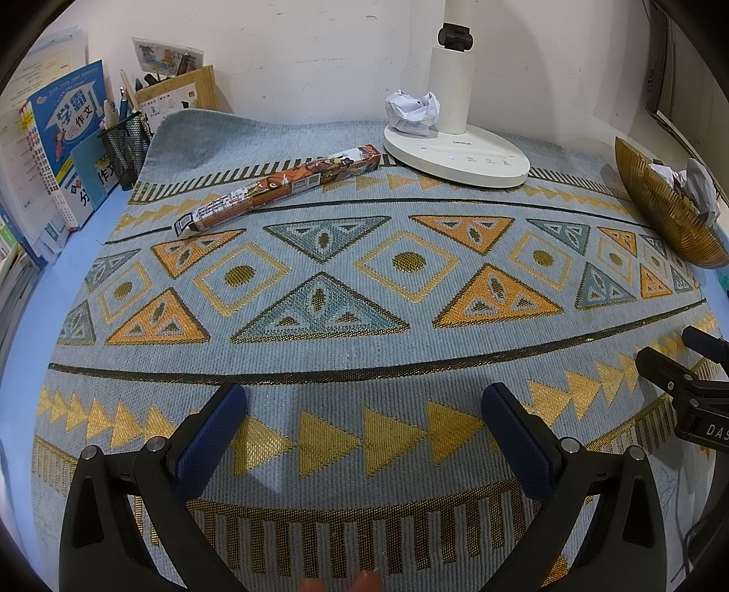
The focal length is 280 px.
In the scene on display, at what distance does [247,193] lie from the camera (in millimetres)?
201

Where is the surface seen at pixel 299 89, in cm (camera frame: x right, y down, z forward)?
(-9.1, -30.2, 28.8)

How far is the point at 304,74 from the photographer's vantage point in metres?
0.272

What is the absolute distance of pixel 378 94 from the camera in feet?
1.033

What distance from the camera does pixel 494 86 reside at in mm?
306

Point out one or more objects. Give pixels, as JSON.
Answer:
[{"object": "long printed box", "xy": [278, 187]}, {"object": "crumpled paper ball", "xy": [412, 112]}, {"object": "patterned mat", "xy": [364, 355]}]

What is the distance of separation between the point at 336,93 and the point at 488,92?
0.242 meters

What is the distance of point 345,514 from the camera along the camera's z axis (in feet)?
0.288

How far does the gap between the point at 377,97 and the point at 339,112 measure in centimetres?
6.0

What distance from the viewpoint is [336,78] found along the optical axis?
0.936ft

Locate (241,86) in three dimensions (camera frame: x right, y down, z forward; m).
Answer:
(-0.169, -0.303, 0.260)

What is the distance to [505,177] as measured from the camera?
229 millimetres

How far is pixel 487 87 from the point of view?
307 millimetres
